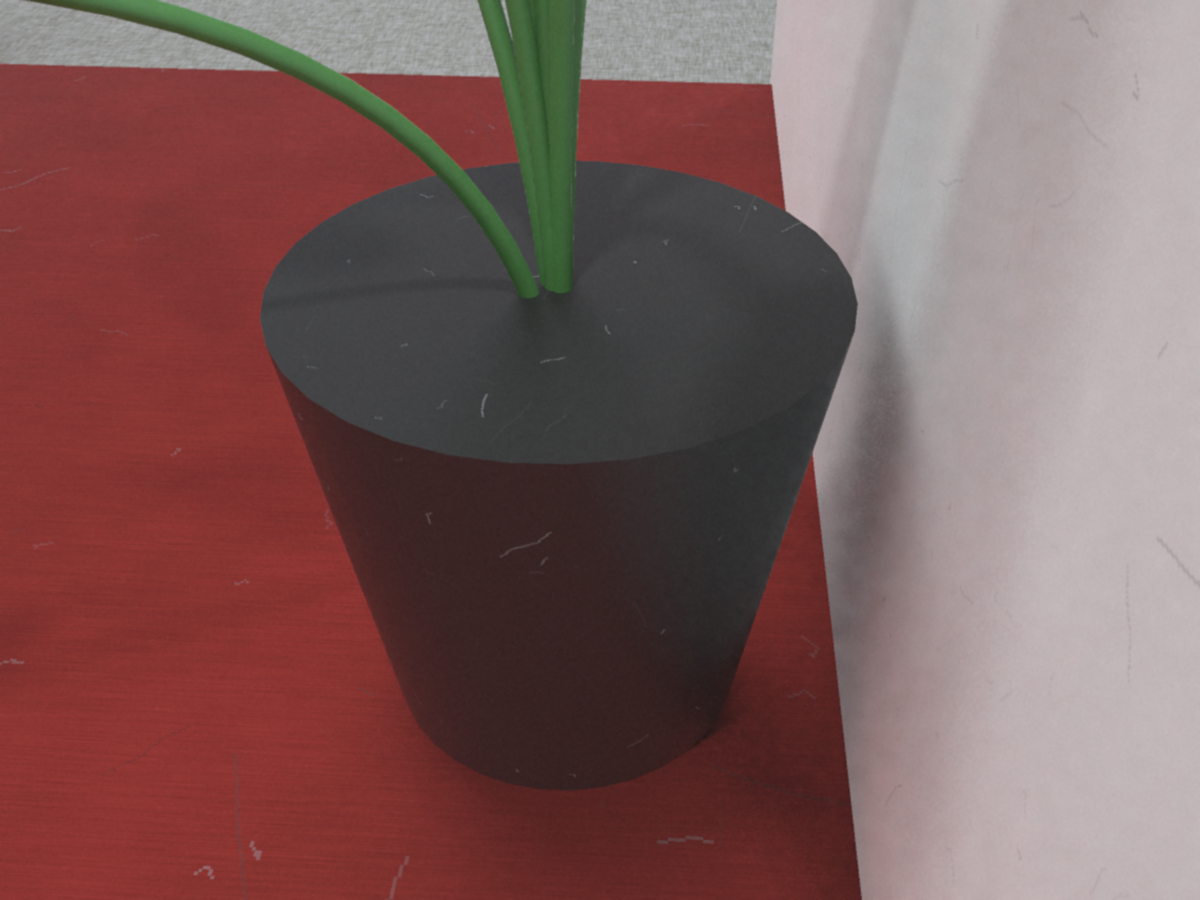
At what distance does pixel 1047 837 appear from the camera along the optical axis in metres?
0.14

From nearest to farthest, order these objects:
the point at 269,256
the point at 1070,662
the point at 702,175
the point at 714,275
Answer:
1. the point at 1070,662
2. the point at 714,275
3. the point at 269,256
4. the point at 702,175

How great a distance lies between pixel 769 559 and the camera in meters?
0.27

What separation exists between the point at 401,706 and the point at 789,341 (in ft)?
0.43

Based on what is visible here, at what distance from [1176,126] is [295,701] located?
9.62 inches

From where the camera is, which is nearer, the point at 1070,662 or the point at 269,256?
the point at 1070,662

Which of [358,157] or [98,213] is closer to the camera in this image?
[98,213]

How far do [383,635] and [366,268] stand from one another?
0.08 metres

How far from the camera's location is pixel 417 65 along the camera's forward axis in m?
3.17

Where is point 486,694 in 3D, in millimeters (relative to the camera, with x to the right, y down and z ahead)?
(-23, 50, 262)

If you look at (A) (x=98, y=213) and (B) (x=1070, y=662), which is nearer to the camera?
(B) (x=1070, y=662)

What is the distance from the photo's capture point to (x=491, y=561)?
22.9 centimetres

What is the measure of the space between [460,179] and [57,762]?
165 millimetres

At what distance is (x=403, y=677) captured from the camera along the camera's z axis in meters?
0.28

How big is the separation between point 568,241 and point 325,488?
0.07m

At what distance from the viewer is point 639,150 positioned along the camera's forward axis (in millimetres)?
556

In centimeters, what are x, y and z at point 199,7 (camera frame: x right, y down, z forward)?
(-108.5, -119.9, 350.8)

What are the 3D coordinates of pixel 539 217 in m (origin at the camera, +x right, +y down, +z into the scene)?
(-0.011, -0.044, 0.244)

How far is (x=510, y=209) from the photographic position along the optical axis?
0.28 meters

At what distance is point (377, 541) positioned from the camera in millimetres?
242

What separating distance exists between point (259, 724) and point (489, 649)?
8.1 cm

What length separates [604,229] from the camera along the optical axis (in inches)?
10.78

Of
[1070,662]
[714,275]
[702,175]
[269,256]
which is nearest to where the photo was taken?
[1070,662]
